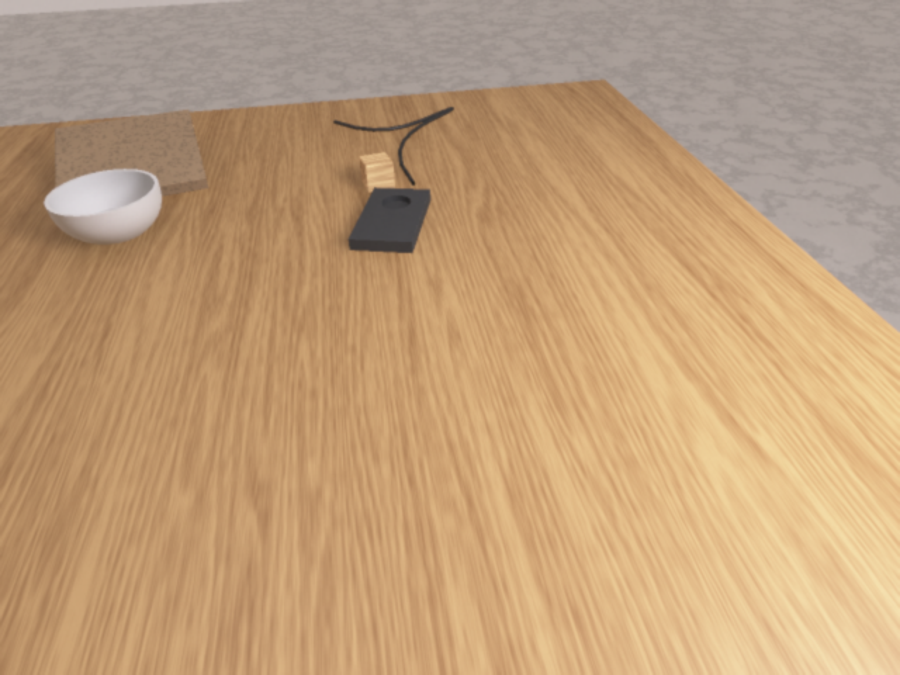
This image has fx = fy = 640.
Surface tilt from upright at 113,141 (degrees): 79
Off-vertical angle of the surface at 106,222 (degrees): 7
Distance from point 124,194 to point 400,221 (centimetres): 28.0
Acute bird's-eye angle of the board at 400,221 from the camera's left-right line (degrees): 82
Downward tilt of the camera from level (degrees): 39
